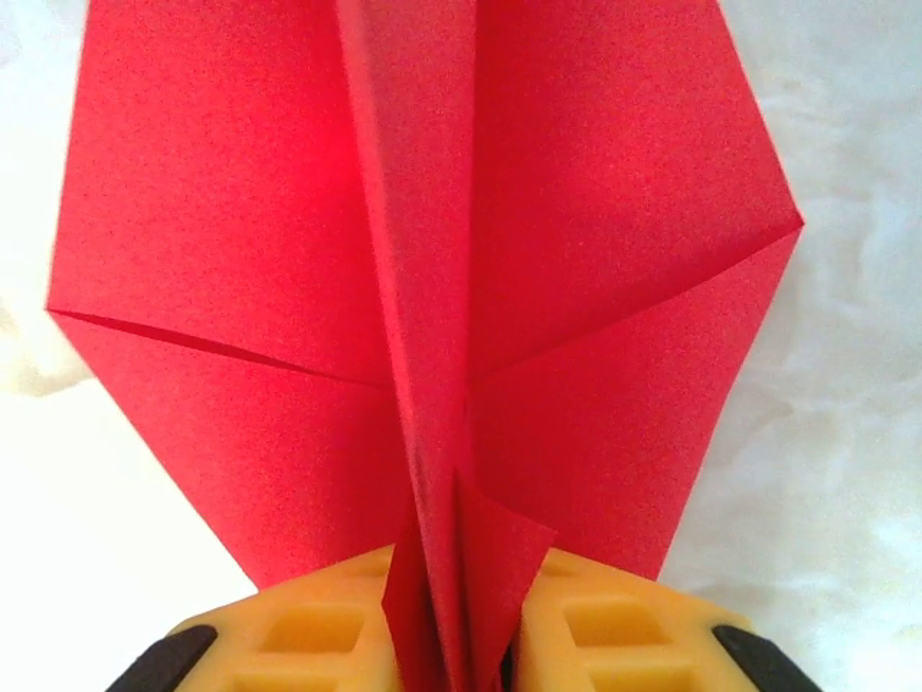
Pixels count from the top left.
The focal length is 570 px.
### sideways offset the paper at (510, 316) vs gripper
0.3 inches right

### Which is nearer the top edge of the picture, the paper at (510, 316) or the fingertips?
the paper at (510, 316)

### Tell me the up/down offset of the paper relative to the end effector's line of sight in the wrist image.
1.5 inches up

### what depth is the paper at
3.5 inches

